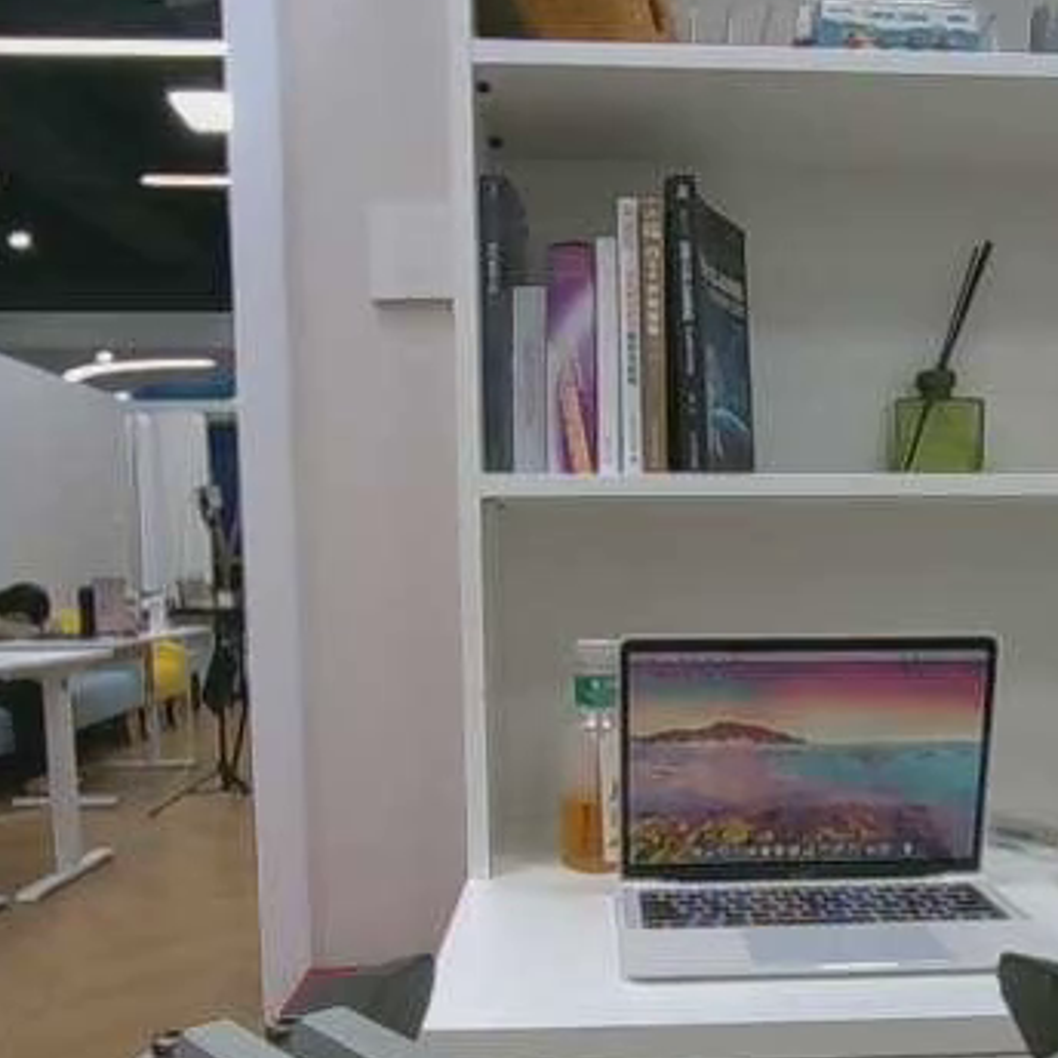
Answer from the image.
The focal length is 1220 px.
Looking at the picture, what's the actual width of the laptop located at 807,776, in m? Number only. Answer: 0.282
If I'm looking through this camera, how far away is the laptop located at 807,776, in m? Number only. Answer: 0.940
